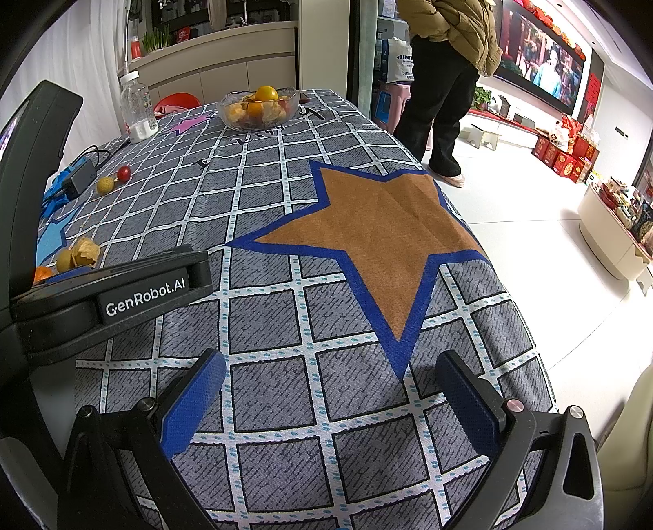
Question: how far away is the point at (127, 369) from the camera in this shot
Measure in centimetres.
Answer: Around 10.6 centimetres.

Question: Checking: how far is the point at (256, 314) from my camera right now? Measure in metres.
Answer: It's 0.133 metres away.

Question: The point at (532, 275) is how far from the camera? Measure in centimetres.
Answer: 85.7 centimetres.

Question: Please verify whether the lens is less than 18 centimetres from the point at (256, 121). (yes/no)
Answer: no

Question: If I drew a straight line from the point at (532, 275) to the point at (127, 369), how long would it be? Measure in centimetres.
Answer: I get 129.2 centimetres.

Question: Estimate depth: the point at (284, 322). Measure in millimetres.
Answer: That's 131 millimetres.

